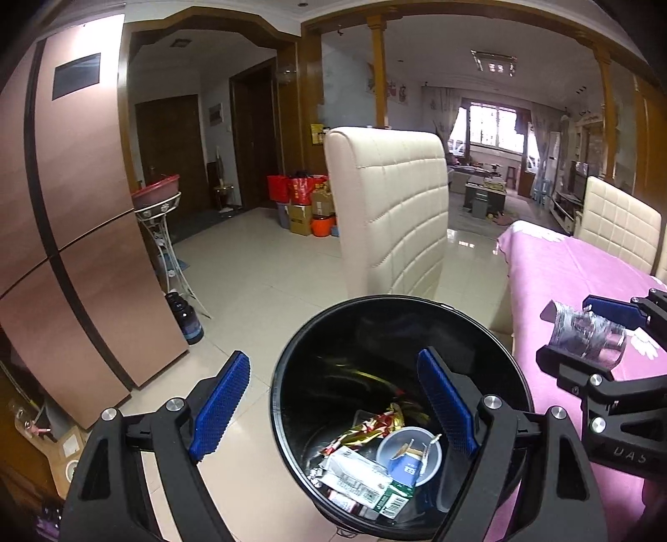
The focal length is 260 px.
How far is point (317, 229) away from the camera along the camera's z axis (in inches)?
95.51

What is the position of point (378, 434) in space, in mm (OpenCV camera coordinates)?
(63, 214, 317)

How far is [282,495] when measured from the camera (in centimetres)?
63.1

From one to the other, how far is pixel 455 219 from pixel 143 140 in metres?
4.279

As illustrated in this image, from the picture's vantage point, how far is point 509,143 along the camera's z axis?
3.905 m

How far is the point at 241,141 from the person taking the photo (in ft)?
9.554

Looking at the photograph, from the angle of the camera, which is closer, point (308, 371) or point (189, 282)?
point (308, 371)

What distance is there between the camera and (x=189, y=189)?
3254 millimetres

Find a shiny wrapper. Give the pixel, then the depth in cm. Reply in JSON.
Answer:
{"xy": [371, 427], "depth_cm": 31.8}

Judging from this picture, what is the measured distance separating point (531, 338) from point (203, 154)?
4.303 meters

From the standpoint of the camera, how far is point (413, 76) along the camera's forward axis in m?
3.712

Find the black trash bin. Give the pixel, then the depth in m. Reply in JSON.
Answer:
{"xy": [292, 375], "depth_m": 0.187}

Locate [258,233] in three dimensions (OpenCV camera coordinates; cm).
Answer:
(-82.5, -55.2, 268.4)

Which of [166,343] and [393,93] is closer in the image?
[166,343]

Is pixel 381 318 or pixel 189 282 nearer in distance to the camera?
pixel 381 318

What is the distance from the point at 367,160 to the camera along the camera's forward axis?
0.288 meters

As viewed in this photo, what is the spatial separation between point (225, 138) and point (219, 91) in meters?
0.758

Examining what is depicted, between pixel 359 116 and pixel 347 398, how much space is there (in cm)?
303.8

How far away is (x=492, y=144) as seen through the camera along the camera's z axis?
415.3 cm

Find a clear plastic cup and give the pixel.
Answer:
(411, 455)
